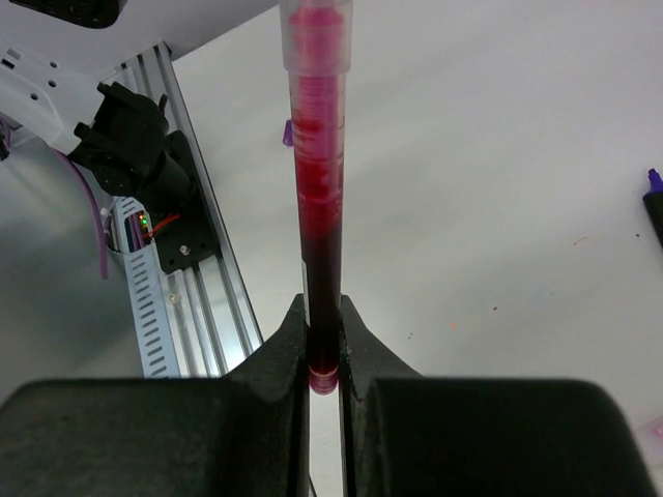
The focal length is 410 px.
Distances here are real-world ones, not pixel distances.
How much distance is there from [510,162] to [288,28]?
394 mm

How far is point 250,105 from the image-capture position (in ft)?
1.76

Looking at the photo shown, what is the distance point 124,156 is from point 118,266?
169 millimetres

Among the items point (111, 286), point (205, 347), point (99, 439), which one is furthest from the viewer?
point (111, 286)

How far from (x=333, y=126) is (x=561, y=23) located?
0.52m

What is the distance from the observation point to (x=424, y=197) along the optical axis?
1.359ft

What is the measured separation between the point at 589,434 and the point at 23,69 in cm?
42.0

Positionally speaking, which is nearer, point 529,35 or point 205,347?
point 205,347

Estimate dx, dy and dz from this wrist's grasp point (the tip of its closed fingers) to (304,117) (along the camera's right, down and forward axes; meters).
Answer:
(-0.003, -0.044, -0.078)

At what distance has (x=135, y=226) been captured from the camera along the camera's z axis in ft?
1.64

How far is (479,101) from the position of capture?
1.455 ft

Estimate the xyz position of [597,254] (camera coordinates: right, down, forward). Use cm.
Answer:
(23.3, 0.4, 34.9)

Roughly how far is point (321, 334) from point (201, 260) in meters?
0.37

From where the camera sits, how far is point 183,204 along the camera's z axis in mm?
474

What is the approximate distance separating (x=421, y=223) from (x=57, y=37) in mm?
596

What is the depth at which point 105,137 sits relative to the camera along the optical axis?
358 millimetres

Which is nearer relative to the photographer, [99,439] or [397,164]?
[99,439]

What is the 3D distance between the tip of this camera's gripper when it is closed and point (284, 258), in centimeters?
28.3

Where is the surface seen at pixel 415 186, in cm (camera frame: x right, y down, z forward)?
(9.0, -6.5, 42.2)

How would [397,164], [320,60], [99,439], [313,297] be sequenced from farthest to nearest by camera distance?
[397,164] > [313,297] > [320,60] > [99,439]

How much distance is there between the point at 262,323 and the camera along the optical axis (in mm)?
404

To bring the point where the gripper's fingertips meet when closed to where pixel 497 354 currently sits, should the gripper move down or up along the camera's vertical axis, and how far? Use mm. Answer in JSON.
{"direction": "down", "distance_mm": 67}

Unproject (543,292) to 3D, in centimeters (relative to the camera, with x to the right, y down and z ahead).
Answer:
(18.5, 3.7, 34.7)

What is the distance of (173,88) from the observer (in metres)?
0.59

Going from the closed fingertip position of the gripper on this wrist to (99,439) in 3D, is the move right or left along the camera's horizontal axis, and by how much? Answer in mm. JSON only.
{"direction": "left", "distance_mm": 16}

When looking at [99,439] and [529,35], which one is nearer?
[99,439]

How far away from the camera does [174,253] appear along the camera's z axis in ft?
1.49
